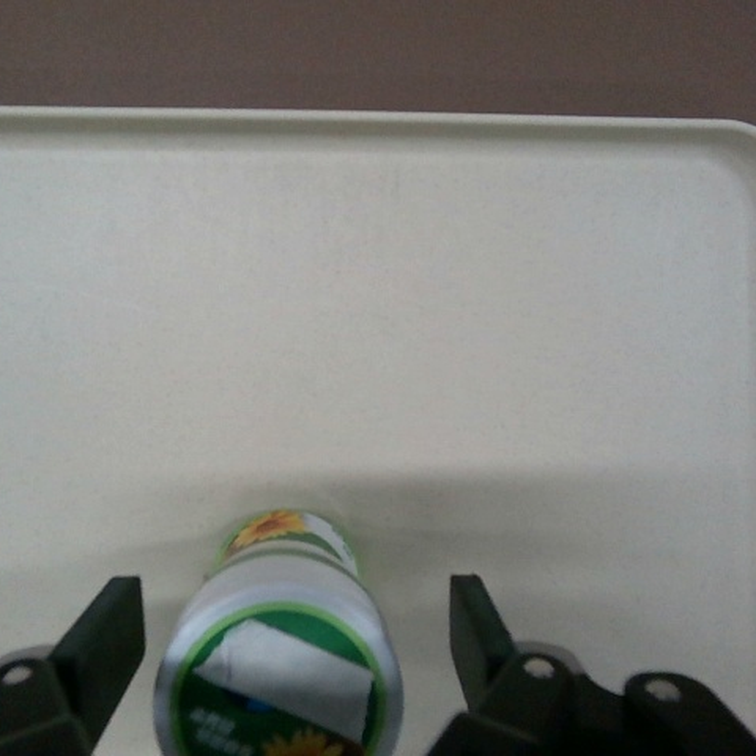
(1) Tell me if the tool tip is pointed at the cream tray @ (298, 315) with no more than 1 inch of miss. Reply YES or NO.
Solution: NO
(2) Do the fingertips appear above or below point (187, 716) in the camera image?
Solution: above
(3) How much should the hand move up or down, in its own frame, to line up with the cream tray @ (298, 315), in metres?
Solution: 0.067 up
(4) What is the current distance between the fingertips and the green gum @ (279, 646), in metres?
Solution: 0.024
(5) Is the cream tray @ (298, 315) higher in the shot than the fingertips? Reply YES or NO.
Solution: YES
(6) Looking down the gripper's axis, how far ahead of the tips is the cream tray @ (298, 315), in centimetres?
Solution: 7.2
